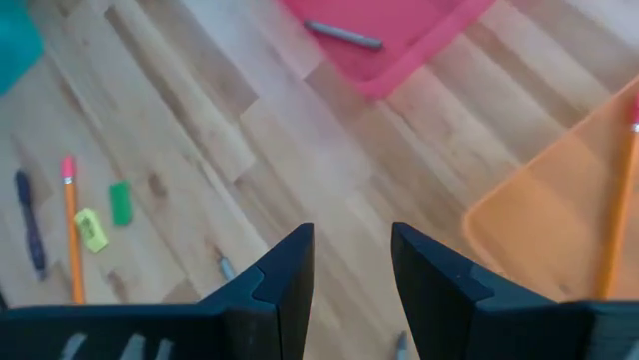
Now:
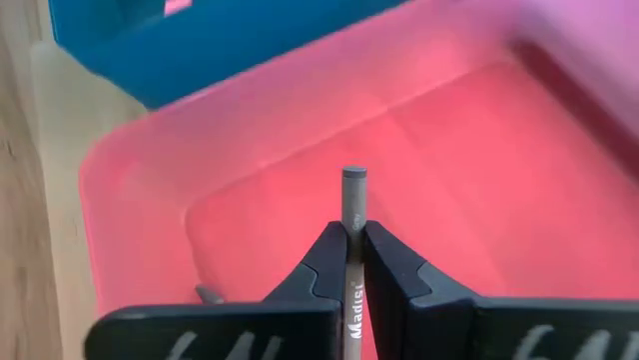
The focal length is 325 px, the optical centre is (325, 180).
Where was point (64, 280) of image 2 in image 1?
[227, 49]
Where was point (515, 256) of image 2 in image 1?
out of view
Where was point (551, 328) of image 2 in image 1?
on the gripper
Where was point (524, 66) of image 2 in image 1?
out of view
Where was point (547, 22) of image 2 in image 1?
out of view
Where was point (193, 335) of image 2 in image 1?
on the gripper
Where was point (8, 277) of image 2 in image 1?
[198, 58]
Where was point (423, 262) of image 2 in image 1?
on the gripper
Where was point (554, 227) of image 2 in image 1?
out of view
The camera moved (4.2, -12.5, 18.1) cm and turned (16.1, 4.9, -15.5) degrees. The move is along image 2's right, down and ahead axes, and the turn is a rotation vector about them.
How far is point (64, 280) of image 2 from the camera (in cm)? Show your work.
In image 1: (227, 49)
Lens distortion: small
With the camera's turn undone = (227, 49) rotated by (-16.1, -4.9, 15.5) degrees = (230, 121)
Shift in x = 230 - 64 = 166 px
Pixels from centre = 230 - 325 = -95 px
Depth = (focal length · move right - pixels from centre · move ahead) / shift = (325 · 4.2 - (-95) · 18.1) / 166 = (1365 - (-1719.5)) / 166 = 3084.5 / 166 = 18.6 cm
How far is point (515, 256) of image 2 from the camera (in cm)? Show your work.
In image 1: out of view, so can't triangulate
Estimated depth ≈ 16.6 cm
